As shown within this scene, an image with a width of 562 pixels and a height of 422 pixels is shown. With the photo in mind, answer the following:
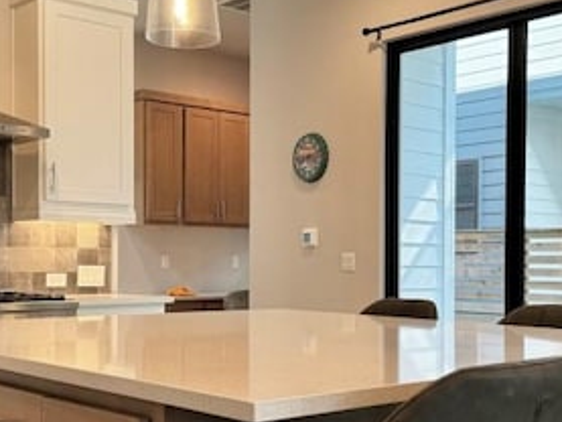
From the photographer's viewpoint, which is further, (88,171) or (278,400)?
(88,171)

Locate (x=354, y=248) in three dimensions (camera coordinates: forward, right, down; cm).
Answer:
(552, 45, 23)

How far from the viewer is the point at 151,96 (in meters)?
7.27

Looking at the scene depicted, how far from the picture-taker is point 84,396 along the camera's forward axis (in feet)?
5.33

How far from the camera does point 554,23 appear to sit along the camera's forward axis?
464cm

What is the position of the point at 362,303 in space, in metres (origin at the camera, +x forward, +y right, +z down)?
(5.45, 0.49, 0.56)

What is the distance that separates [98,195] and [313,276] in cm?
162

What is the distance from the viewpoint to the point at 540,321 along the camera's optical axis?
282 centimetres

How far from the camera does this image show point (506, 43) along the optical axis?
4.88m

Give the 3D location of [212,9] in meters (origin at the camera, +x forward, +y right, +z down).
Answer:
(3.05, -0.23, -0.67)

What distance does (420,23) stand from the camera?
203 inches

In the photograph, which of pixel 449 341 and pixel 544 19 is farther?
pixel 544 19

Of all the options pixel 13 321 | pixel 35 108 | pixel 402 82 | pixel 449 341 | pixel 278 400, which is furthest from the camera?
pixel 402 82

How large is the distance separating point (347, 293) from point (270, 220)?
0.88 m

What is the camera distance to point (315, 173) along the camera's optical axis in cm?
578

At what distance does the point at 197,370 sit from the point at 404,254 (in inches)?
154

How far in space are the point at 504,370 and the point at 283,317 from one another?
1645 millimetres

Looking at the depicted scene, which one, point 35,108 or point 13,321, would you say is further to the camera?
point 35,108

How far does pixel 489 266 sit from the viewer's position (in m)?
4.92

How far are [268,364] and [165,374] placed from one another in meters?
0.23

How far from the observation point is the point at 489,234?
16.2 feet

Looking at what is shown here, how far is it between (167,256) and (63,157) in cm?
299

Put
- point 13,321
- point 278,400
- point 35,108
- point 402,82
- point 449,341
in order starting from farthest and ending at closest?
point 402,82
point 35,108
point 13,321
point 449,341
point 278,400
